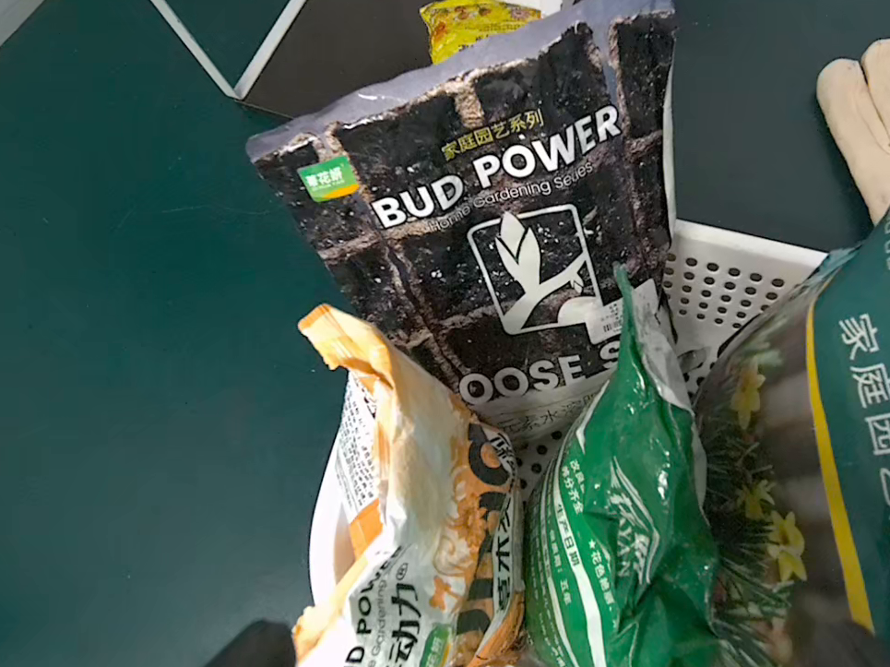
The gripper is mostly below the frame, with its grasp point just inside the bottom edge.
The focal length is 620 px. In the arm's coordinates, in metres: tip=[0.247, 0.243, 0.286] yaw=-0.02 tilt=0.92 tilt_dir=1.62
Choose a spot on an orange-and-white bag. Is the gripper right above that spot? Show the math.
Orange-and-white bag: pixel (401, 534)
Spot straight below the gripper: (582, 641)
Gap right in the image ≈ -0.054 m
Gap up in the image ≈ 0.030 m
Image right, in the arm's axes = (cos(yaw), sin(yaw)) = (cos(-0.02), sin(-0.02)) = (1.000, -0.020)
Image up, in the arm's axes = (-sin(yaw), cos(yaw)) = (0.020, 1.000)
Move = gap right · image right + gap up · image up = -0.054 · (1.000, -0.020) + 0.030 · (0.020, 1.000) = (-0.053, 0.031) m
Goal = tip + move = (0.247, 0.243) + (-0.053, 0.031) = (0.194, 0.274) m
Length of the move = √((-0.053)² + 0.031²) = 0.061 m
Lined up (within 0.02 m)? 0.061 ≥ 0.02, so no
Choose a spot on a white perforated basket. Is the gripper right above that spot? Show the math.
White perforated basket: pixel (724, 290)
Spot straight below the gripper: (582, 641)
Gap right in the image ≈ 0.086 m
Gap up in the image ≈ 0.170 m
Image right, in the arm's axes = (cos(yaw), sin(yaw)) = (cos(-0.02), sin(-0.02)) = (1.000, -0.020)
Image up, in the arm's axes = (-sin(yaw), cos(yaw)) = (0.020, 1.000)
Move = gap right · image right + gap up · image up = 0.086 · (1.000, -0.020) + 0.170 · (0.020, 1.000) = (0.089, 0.168) m
Goal = tip + move = (0.247, 0.243) + (0.089, 0.168) = (0.336, 0.411) m
Length of the move = √(0.089² + 0.168²) = 0.190 m
Lined up (within 0.02 m)? 0.190 ≥ 0.02, so no
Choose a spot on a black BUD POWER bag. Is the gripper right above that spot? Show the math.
Black BUD POWER bag: pixel (499, 217)
Spot straight below the gripper: (582, 641)
Gap right in the image ≈ -0.029 m
Gap up in the image ≈ 0.155 m
Image right, in the arm's axes = (cos(yaw), sin(yaw)) = (cos(-0.02), sin(-0.02)) = (1.000, -0.020)
Image up, in the arm's axes = (-sin(yaw), cos(yaw)) = (0.020, 1.000)
Move = gap right · image right + gap up · image up = -0.029 · (1.000, -0.020) + 0.155 · (0.020, 1.000) = (-0.026, 0.156) m
Goal = tip + move = (0.247, 0.243) + (-0.026, 0.156) = (0.221, 0.399) m
Length of the move = √((-0.026)² + 0.156²) = 0.158 m
Lined up (within 0.02 m)? 0.158 ≥ 0.02, so no
